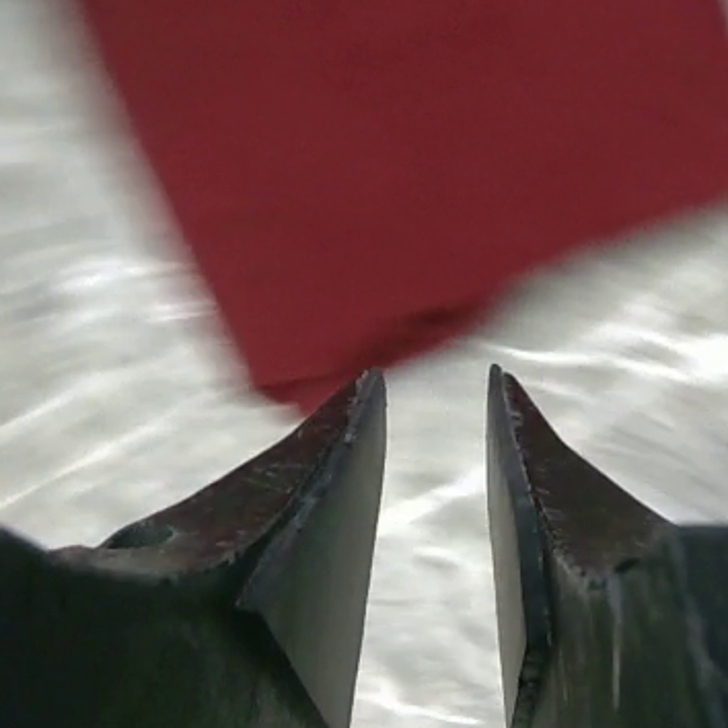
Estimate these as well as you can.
In this image, is the cloth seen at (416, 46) less than 0.27 meters from the tips of the fingers? Yes or no?
yes

